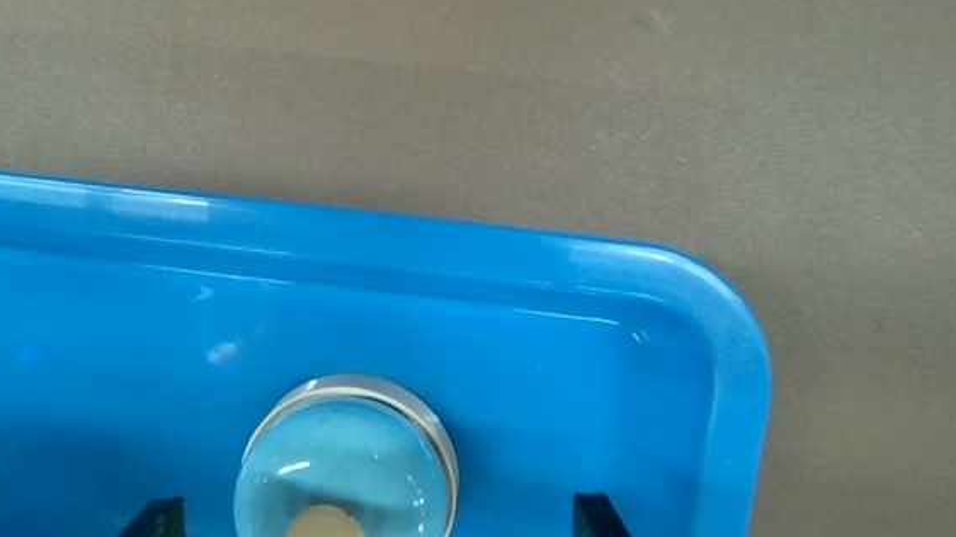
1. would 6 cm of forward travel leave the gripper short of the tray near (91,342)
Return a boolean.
false
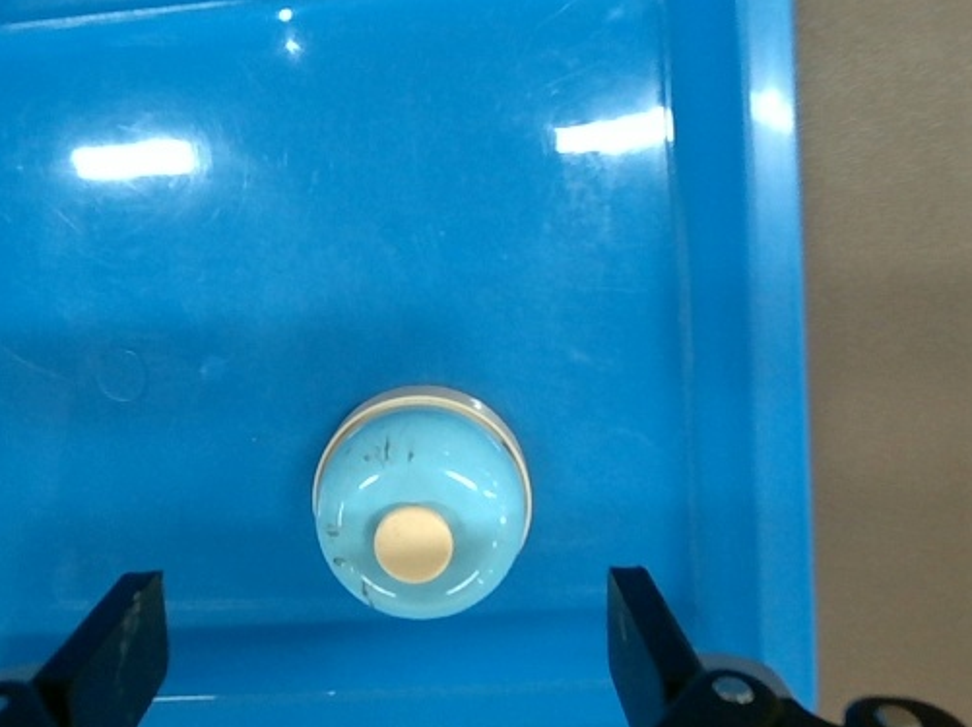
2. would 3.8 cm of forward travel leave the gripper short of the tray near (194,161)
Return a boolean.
true
